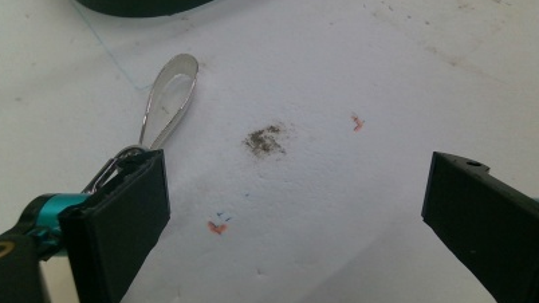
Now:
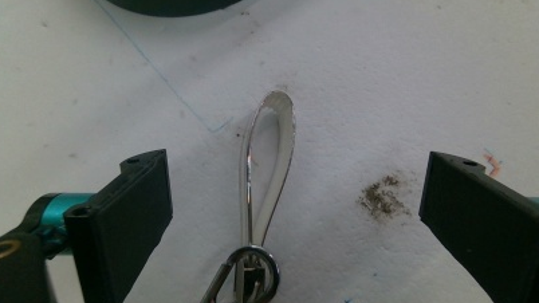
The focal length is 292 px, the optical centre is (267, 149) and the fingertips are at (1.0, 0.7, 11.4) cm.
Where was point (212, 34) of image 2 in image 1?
[156, 29]
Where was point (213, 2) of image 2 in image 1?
[162, 9]
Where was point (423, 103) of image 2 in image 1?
[308, 80]
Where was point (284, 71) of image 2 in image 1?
[205, 55]
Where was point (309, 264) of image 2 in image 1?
[192, 184]
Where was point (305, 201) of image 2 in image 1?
[200, 139]
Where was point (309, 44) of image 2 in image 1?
[228, 40]
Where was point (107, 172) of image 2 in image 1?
[45, 112]
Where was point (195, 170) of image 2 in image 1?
[116, 114]
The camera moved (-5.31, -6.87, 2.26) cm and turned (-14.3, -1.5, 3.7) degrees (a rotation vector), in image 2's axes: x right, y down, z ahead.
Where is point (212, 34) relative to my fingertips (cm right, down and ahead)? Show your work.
Same point in image 1: (156, 29)
Lens distortion: small
Without the rotation = (156, 29) rotated by (14.3, 1.5, -3.7) degrees = (138, -57)
Disparity in y = -57 - 34 = -91 px
Pixels from centre = -57 - 149 = -206 px
Depth = (focal length · move down - pixels from centre · move ahead) / disparity = (292 · (-6.87) - (-206) · 2.26) / (-91) = (-2006.04 - (-465.56)) / (-91) = -1540.48 / (-91) = 16.9 cm
Right of the camera = (x - centre x) · depth / focal length = (212 - 267) · 16.9 / 292 = -3.2 cm
Down from the camera = (y - centre y) · depth / focal length = (34 - 149) · 16.9 / 292 = -6.7 cm
From the fingertips = (right, down, depth) - fingertips = (-3.2, -6.7, 16.9) - (1.0, 0.7, 11.4) = (-4.2, -7.4, 5.5) cm
Between the fingers? no
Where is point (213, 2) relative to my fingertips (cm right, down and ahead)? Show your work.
Same point in image 1: (162, 9)
Lens distortion: small
Without the rotation = (162, 9) rotated by (14.3, 1.5, -3.7) degrees = (141, -84)
Disparity in y = -84 - 2 = -86 px
Pixels from centre = -84 - 149 = -233 px
Depth = (focal length · move down - pixels from centre · move ahead) / disparity = (292 · (-6.87) - (-233) · 2.26) / (-86) = (-2006.04 - (-526.58)) / (-86) = -1479.46 / (-86) = 17.2 cm
Right of the camera = (x - centre x) · depth / focal length = (213 - 267) · 17.2 / 292 = -3.2 cm
Down from the camera = (y - centre y) · depth / focal length = (2 - 149) · 17.2 / 292 = -8.7 cm
From the fingertips = (right, down, depth) - fingertips = (-3.2, -8.7, 17.2) - (1.0, 0.7, 11.4) = (-4.2, -9.4, 5.8) cm
Between the fingers? no
